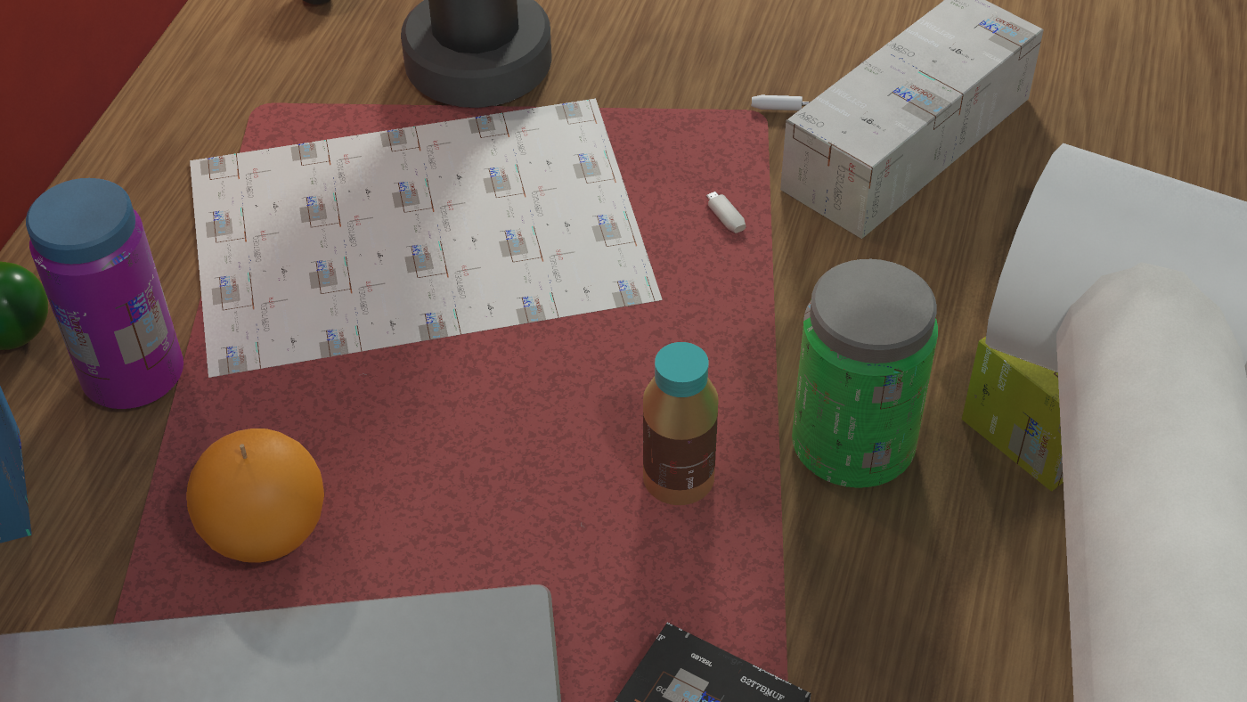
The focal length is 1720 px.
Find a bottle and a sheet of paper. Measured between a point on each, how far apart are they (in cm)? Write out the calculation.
Bottle: pixel (680, 426), depth ≈ 96.7 cm
Sheet of paper: pixel (412, 236), depth ≈ 117.5 cm
Difference across the image ≈ 21.4 cm
Depth difference = 117.5 - 96.7 = 20.8 cm
Distance = sqrt(difference across the image^2 + depth difference^2) = sqrt(21.4^2 + 20.8^2) = 29.8 cm
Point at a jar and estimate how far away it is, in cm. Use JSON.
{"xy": [864, 372], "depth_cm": 94.9}
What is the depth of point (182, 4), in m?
1.691
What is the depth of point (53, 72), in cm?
149.3
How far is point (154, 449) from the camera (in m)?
1.057
